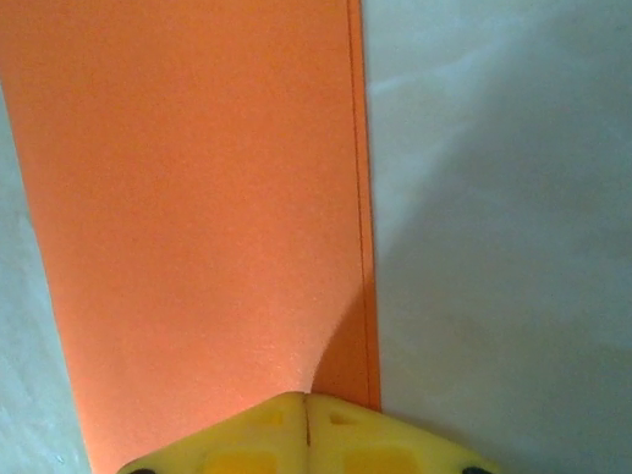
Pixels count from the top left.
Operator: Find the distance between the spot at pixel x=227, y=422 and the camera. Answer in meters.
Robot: 0.077m.
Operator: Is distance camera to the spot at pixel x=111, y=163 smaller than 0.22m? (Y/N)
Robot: Y.
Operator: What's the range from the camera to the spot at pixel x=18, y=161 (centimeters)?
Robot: 12.4cm.
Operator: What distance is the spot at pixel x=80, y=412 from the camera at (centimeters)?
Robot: 15.2cm.
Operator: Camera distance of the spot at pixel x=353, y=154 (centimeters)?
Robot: 6.6cm.
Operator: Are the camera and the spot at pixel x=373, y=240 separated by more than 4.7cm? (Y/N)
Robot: Y.
